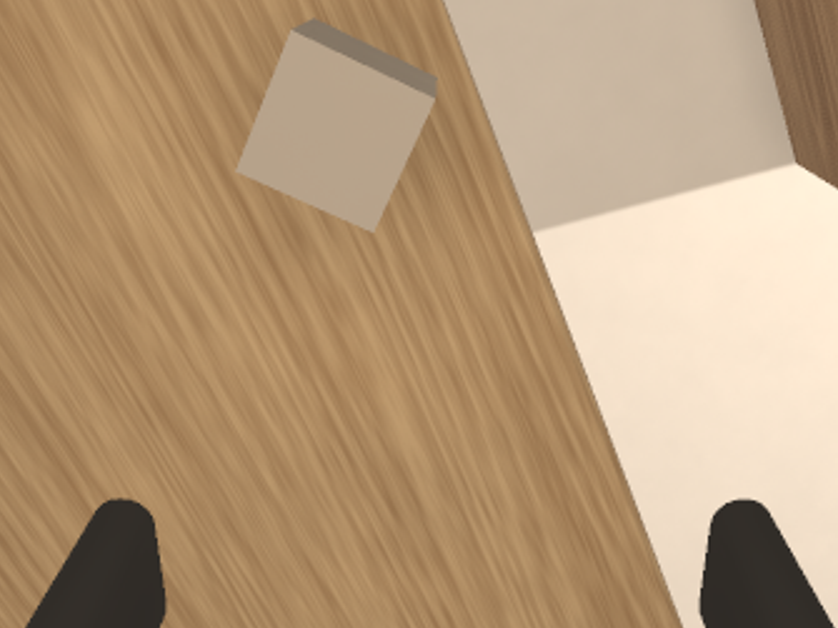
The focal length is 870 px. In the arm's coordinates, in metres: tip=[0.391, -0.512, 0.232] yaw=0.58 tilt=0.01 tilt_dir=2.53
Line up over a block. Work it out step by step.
Block: pixel (338, 123)
Where the gripper would land: (440, 237)
Gap right in the picture ≈ -0.025 m
Gap up in the picture ≈ 0.042 m
Picture right, in the arm's axes = (cos(yaw), sin(yaw)) = (cos(0.58), sin(0.58)) = (0.836, 0.548)
Picture up, in the arm's axes = (-sin(yaw), cos(yaw)) = (-0.548, 0.836)
Move = gap right × picture right + gap up × picture up = -0.025 × (0.836, 0.548) + 0.042 × (-0.548, 0.836) = (-0.044, 0.021) m
New position = tip + move = (0.391, -0.512) + (-0.044, 0.021) = (0.347, -0.491) m
Length of the move = √((-0.044)² + 0.021²) = 0.049 m
Lined up to begin with (within 0.02 m)? 0.049 ≥ 0.02, so no
